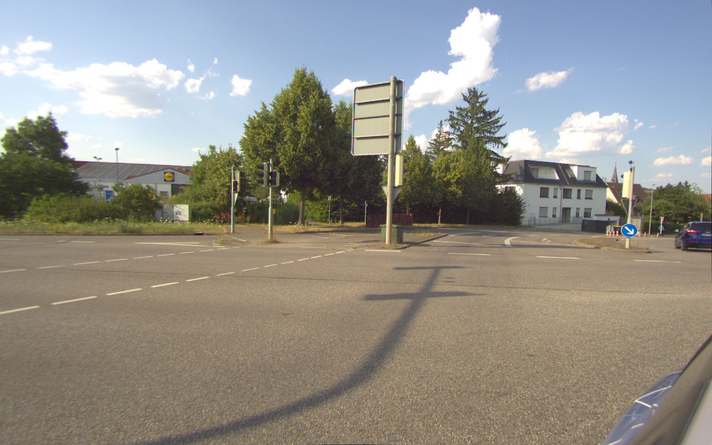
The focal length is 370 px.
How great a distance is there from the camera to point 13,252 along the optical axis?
10.5m

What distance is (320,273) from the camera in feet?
27.2

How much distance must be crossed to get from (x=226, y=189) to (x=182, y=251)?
679 inches

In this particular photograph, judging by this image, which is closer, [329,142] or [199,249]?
[199,249]

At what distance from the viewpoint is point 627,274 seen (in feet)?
29.2

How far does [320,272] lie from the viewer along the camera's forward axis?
8381 millimetres

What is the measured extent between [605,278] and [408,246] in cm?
663

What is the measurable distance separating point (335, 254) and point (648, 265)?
905 centimetres

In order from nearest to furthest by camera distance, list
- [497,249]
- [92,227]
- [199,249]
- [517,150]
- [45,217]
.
[199,249] < [497,249] < [92,227] < [45,217] < [517,150]

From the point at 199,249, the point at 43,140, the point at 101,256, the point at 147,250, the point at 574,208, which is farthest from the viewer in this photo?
the point at 574,208

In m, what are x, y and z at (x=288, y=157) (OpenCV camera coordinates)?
(-3.52, -3.28, 20.61)

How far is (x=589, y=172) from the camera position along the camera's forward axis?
60.3 m

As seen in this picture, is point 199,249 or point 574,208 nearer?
point 199,249

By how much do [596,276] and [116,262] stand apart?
1158 centimetres

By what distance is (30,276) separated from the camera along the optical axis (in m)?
7.32

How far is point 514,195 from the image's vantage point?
49181 mm

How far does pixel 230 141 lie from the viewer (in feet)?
97.2

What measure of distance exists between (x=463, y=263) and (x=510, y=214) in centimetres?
4320

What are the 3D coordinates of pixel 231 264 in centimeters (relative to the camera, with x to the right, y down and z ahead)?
(-302, 112, 924)

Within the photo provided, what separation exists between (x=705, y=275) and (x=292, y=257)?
10556 millimetres

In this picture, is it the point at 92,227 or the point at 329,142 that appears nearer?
the point at 92,227

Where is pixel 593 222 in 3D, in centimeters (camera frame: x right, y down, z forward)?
(3733, 60, 5685)

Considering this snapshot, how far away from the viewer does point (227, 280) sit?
7.26 m
